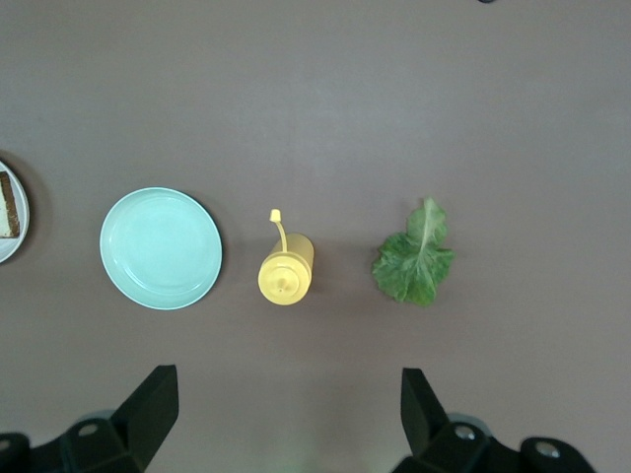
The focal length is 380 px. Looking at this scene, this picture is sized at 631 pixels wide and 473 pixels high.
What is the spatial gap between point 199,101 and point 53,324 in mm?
465

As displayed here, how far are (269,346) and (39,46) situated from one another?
59.5 centimetres

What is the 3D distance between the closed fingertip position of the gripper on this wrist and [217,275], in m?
0.465

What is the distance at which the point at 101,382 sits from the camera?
0.677 metres

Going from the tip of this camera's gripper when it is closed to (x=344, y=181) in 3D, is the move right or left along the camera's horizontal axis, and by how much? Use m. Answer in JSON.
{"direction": "right", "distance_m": 0.052}

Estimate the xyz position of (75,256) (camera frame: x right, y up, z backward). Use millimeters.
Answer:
(-410, -31, -640)

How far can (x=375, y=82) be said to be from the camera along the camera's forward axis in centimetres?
56.7

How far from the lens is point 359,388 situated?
65.1cm

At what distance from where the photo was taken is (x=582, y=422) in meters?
0.639

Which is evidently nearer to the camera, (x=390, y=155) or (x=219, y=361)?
(x=390, y=155)

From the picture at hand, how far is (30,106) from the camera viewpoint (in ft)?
1.970

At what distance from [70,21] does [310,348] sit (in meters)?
0.635

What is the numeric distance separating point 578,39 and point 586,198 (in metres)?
0.230

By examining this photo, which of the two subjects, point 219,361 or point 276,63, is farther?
point 219,361

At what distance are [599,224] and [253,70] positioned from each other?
0.581 meters

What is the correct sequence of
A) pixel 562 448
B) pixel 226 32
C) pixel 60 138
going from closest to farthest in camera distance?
pixel 562 448
pixel 226 32
pixel 60 138

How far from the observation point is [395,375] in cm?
64.4

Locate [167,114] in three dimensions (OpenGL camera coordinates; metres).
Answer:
(-0.236, 0.193, -0.592)

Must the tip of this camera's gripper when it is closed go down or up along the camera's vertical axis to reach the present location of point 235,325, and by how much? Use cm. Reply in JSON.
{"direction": "down", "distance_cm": 8.8}

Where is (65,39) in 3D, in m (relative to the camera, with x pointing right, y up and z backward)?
(-0.388, 0.305, -0.580)

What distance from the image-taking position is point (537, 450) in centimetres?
9.5

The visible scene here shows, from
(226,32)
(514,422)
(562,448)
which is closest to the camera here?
(562,448)

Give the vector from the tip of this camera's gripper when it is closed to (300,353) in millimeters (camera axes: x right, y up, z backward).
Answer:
(-20, -135, -483)

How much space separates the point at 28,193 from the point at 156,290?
0.871 ft

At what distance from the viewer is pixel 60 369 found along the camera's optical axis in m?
0.677

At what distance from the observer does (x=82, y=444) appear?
0.099 m
